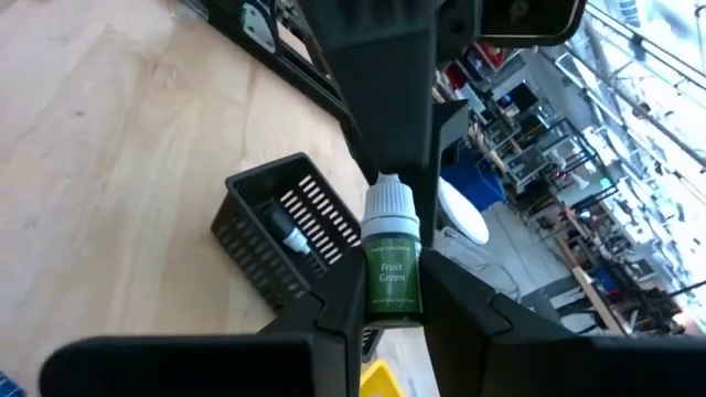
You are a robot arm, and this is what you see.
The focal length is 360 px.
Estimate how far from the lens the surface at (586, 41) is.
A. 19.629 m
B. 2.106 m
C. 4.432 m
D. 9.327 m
C
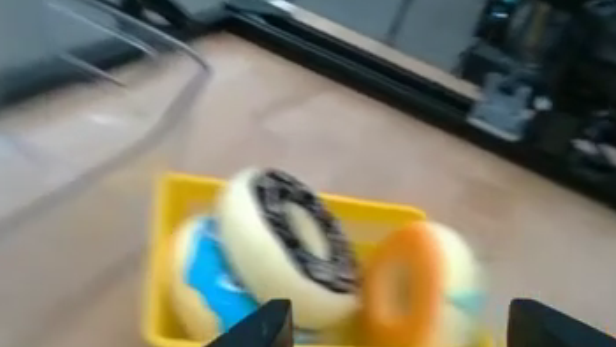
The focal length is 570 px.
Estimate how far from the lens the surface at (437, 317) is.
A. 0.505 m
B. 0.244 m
B
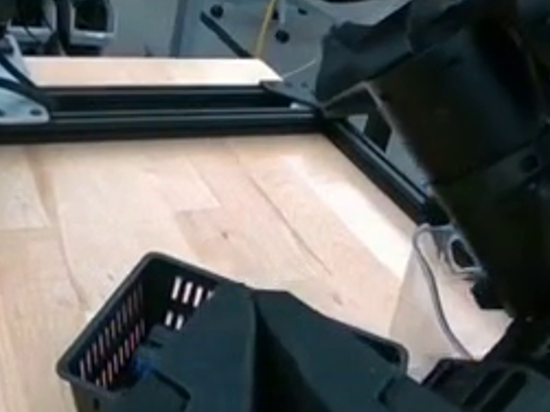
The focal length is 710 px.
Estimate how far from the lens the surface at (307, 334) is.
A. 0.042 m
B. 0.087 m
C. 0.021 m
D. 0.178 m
B
